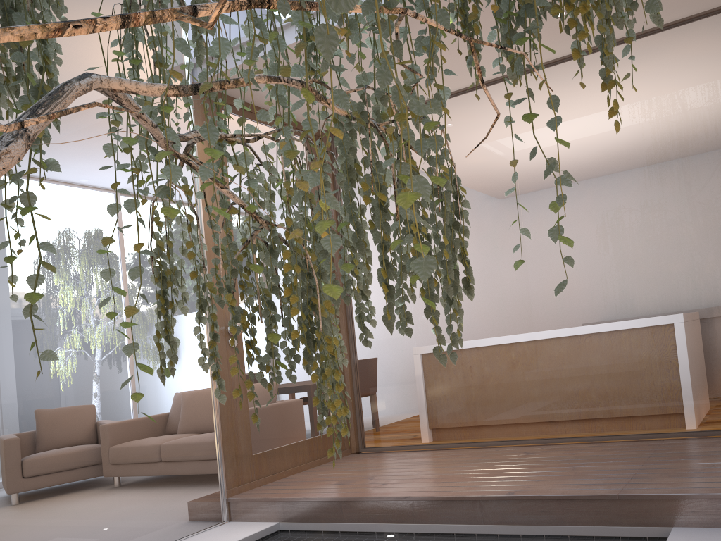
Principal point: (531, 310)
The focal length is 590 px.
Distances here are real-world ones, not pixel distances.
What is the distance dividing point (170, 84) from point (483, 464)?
282cm

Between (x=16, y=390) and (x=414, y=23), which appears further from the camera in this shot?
(x=414, y=23)

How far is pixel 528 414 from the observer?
3.91 m

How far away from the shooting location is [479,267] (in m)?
4.05

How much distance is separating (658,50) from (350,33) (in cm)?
317

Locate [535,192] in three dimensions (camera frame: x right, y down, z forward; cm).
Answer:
(4, -77, 388)

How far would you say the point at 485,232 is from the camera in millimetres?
4029

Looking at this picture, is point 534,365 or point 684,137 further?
point 534,365

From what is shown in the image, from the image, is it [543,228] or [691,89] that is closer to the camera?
[691,89]

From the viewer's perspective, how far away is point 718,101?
3.43 meters

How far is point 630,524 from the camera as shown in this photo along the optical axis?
249 cm

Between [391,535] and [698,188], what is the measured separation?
2522mm

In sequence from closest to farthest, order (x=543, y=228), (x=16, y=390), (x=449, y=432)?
1. (x=16, y=390)
2. (x=543, y=228)
3. (x=449, y=432)

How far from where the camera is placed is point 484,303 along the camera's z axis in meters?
4.04

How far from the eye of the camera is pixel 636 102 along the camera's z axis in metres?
3.62

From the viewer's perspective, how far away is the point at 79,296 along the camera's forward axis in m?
2.83

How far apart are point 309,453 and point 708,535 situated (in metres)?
2.80

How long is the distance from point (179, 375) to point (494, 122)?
295cm

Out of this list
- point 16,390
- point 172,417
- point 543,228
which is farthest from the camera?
point 543,228

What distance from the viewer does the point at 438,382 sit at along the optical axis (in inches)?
165

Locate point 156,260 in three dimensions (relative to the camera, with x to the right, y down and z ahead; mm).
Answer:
(-883, -118, 1408)

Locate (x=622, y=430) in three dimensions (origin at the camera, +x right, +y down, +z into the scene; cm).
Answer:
(60, 74, 366)

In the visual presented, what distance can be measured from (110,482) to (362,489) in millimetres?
1188
